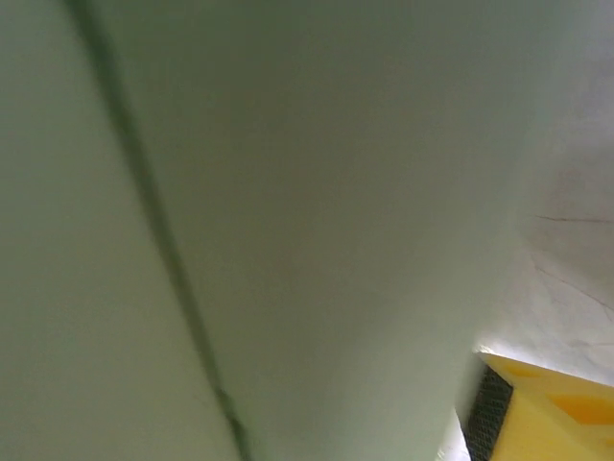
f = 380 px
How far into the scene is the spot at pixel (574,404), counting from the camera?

Its depth is about 7.0cm.

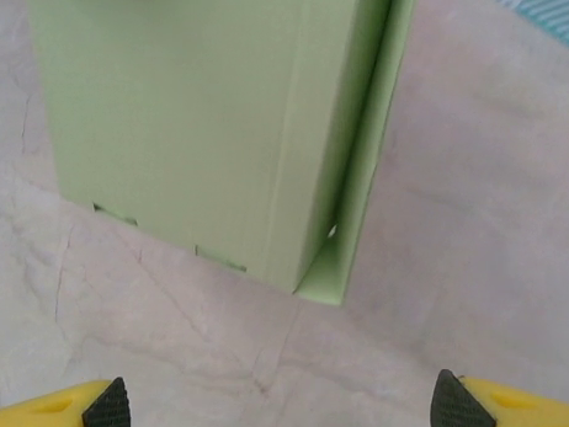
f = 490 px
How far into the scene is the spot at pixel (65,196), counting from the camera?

Its depth is about 18.2cm.

